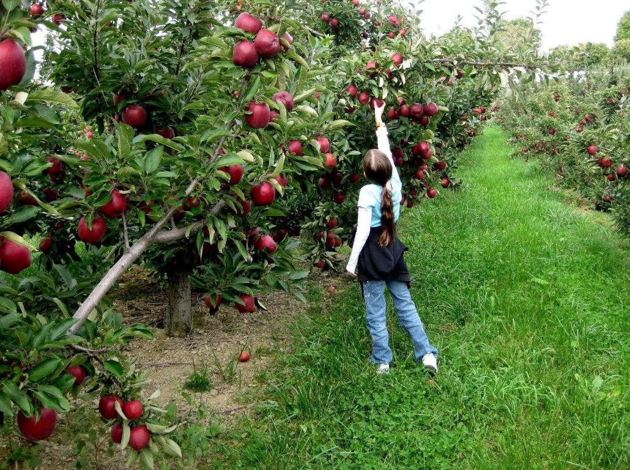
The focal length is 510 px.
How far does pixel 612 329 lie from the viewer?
138 inches

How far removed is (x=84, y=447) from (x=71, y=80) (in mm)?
1910

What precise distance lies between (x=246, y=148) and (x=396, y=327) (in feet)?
6.43

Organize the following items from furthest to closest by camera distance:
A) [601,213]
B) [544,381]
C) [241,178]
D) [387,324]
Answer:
[601,213] > [387,324] > [544,381] > [241,178]

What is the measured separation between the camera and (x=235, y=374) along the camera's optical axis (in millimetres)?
3217

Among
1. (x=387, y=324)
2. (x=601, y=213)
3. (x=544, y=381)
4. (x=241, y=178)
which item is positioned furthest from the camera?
(x=601, y=213)

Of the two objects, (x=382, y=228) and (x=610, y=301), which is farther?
(x=610, y=301)

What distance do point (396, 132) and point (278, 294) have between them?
182cm

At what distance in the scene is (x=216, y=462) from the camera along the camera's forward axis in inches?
93.3

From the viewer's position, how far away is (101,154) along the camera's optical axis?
6.01 feet

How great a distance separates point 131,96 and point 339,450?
2.07 metres

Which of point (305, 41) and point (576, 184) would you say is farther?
point (576, 184)

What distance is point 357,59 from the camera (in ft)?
11.6

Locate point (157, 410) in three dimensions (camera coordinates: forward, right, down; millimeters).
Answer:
(1896, -584, 651)

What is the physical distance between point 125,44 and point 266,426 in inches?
90.9

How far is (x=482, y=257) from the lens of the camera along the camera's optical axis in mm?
4918

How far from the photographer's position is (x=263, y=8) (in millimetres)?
1976

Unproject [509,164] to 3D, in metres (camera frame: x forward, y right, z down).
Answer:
(11.36, 4.31, -1.56)

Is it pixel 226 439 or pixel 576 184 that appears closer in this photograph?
pixel 226 439

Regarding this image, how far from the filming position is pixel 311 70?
8.13 feet

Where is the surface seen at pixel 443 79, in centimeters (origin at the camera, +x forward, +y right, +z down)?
(430, 108, -131)

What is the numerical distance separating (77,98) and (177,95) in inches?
27.6

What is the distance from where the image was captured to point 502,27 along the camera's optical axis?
435cm
